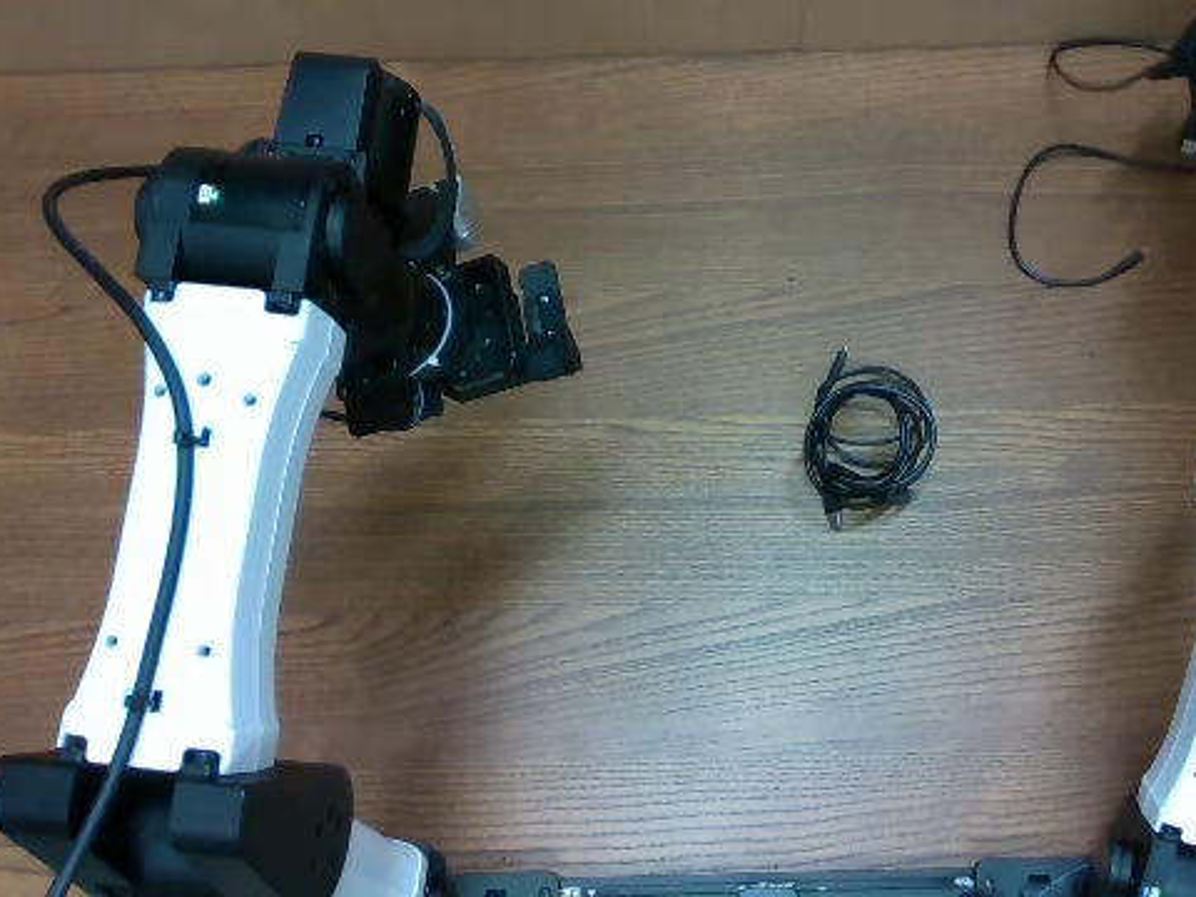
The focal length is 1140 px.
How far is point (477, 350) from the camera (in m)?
0.598
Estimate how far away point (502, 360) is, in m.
0.592
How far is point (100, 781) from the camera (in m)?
0.441
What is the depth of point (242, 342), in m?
0.424
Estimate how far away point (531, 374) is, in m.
0.607
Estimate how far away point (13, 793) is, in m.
0.390
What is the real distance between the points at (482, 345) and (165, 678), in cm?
25.1
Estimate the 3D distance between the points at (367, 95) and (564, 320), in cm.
15.6
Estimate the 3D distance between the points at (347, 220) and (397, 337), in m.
0.112
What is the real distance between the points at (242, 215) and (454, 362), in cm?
17.5
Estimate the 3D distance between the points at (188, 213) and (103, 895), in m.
0.271
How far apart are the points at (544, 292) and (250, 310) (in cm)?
21.0
